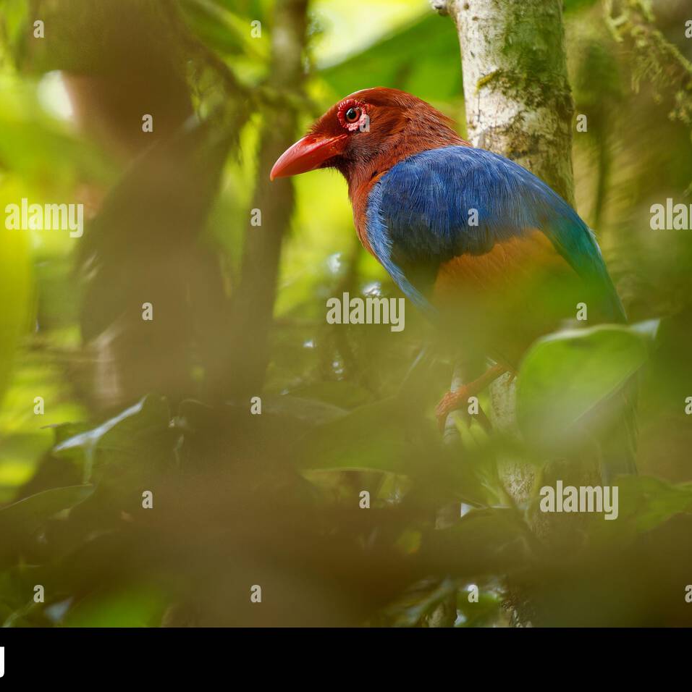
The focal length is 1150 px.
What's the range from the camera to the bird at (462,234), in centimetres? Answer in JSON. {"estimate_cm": 55.9}
